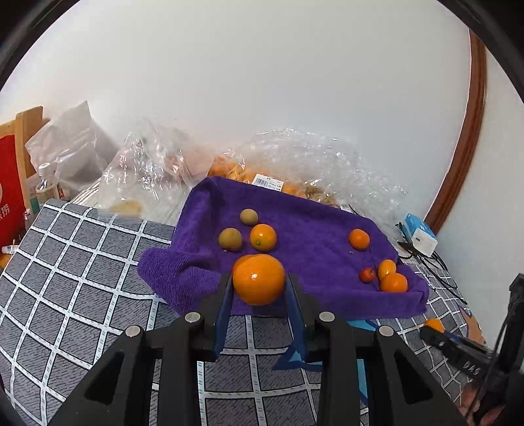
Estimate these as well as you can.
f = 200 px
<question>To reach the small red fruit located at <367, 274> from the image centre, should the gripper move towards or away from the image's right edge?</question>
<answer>towards</answer>
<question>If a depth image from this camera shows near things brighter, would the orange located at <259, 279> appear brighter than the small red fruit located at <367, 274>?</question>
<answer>yes</answer>
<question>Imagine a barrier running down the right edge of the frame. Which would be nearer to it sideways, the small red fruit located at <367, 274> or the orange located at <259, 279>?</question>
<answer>the small red fruit</answer>
